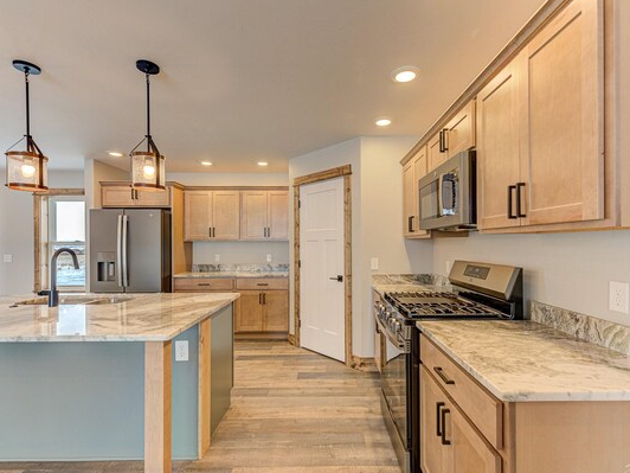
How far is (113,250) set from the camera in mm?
4306

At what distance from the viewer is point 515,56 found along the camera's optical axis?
1.41m

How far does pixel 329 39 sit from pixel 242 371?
312 centimetres

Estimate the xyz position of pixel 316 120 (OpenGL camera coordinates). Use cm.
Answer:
(2, 108, -309)

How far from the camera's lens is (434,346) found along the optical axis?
1.55 m

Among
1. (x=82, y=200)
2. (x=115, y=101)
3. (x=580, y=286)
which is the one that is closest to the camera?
(x=580, y=286)

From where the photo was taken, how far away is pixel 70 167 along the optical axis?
5105mm

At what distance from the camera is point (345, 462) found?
6.63 feet

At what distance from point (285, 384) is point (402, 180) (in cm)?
237

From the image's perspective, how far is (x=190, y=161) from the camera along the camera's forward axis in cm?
466

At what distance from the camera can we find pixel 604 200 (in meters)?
0.97

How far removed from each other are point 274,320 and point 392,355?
2702 mm

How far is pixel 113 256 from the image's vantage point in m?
4.32

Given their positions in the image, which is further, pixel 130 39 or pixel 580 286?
pixel 130 39

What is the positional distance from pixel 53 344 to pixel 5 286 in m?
4.68

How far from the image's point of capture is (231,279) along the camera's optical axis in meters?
4.64

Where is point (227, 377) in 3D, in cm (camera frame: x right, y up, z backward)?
(-71, -115, -271)

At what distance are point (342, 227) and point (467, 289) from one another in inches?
63.8

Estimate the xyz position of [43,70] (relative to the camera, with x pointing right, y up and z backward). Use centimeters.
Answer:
(-180, 110, -226)

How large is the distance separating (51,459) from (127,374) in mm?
706

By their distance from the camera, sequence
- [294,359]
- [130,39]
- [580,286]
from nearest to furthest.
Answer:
[580,286]
[130,39]
[294,359]

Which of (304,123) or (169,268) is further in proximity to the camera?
(169,268)
